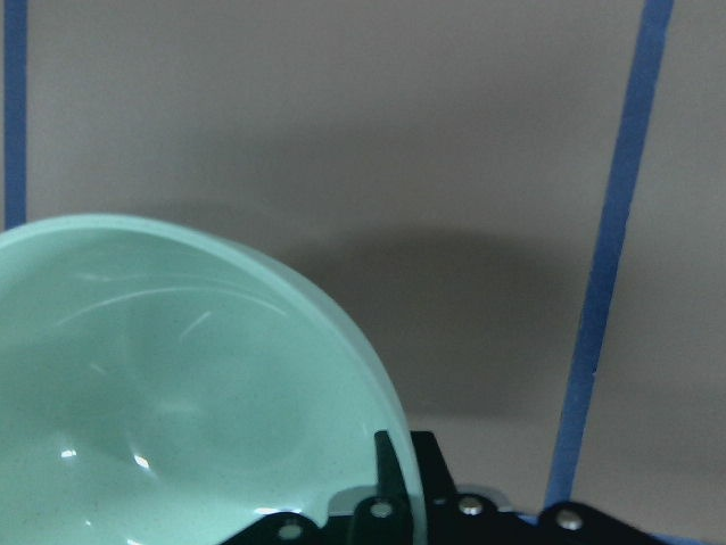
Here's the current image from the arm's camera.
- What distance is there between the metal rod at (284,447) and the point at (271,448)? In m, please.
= Not in this picture.
